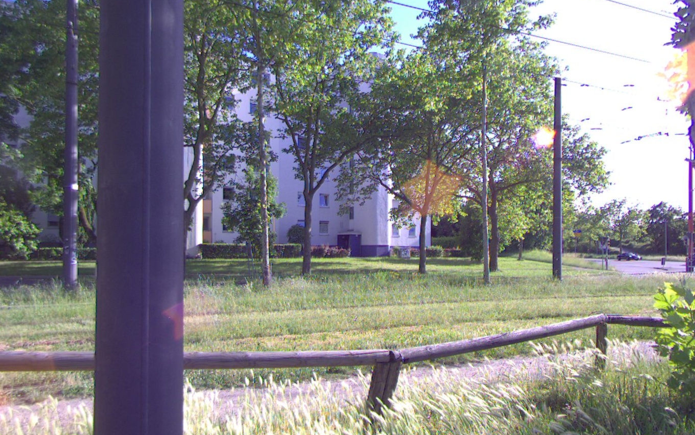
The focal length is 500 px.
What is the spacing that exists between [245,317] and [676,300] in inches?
244

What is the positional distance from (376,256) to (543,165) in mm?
17645

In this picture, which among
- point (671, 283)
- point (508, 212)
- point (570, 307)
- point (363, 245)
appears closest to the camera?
point (671, 283)

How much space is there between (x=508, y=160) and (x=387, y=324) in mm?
27844

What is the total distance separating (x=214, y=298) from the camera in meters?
11.2

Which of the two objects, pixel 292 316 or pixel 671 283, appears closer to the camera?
pixel 671 283

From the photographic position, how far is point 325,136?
96.4 ft

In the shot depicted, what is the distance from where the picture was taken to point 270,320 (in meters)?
8.62

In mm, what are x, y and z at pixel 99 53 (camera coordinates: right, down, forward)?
(-877, -555, 1783)

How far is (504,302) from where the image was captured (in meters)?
11.3

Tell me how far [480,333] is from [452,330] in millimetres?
467

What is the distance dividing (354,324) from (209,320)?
2441mm

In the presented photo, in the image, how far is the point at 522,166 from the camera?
3111 cm

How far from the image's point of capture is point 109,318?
8202 millimetres

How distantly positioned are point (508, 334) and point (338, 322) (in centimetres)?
282

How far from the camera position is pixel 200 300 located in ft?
36.4

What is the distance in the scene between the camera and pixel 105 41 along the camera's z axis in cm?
183

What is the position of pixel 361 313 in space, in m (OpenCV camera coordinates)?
(0.27, 1.79, 9.66)

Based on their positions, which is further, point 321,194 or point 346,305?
point 321,194

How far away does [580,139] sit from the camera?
32.6 meters

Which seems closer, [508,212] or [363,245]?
[508,212]

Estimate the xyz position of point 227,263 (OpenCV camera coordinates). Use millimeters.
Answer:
(-7511, 2764, 31144)

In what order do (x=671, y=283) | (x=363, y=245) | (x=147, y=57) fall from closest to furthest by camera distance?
(x=147, y=57), (x=671, y=283), (x=363, y=245)
